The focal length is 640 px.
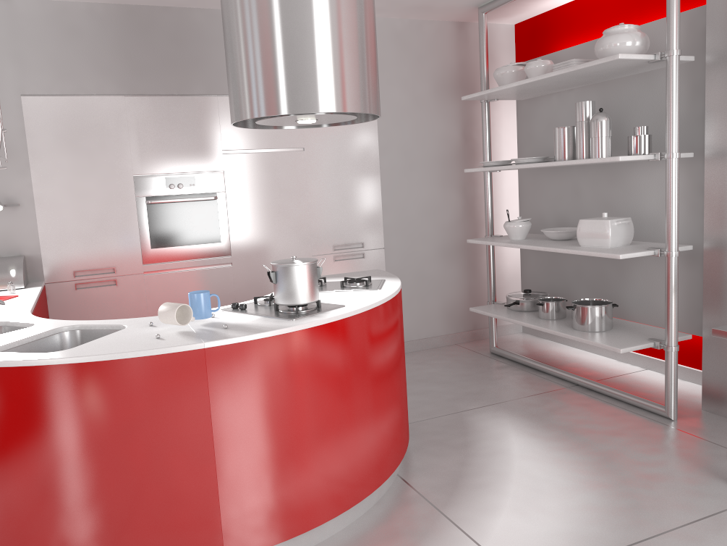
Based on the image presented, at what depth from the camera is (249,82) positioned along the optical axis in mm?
2507

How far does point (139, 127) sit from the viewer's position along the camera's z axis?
4222 mm

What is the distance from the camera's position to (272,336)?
88.7 inches

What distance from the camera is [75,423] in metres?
2.07

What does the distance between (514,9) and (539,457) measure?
335 centimetres

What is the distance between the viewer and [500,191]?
541 cm

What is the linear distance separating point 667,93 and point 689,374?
183 centimetres

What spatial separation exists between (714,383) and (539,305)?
114 cm

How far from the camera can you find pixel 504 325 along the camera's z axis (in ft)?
18.2

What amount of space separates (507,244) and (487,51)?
149cm

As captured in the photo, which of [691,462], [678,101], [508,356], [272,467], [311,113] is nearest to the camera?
[272,467]

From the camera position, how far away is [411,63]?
496cm

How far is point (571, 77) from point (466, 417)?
6.82 feet

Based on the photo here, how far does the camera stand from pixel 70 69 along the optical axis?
4029 millimetres

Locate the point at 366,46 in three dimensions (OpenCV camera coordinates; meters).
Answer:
(0.01, -0.91, 2.58)

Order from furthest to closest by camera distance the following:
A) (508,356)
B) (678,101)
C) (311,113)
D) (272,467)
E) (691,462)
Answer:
(508,356), (678,101), (691,462), (311,113), (272,467)

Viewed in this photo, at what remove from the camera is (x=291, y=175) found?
15.3 ft

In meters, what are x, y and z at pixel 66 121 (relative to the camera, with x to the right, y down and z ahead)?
(-1.87, -0.96, 4.05)

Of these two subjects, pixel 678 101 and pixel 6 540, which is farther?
pixel 678 101

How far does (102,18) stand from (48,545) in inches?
127

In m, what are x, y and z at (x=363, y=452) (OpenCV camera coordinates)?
(0.00, 0.73, 2.61)

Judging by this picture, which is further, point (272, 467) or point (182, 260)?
point (182, 260)

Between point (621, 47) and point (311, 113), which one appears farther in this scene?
point (621, 47)
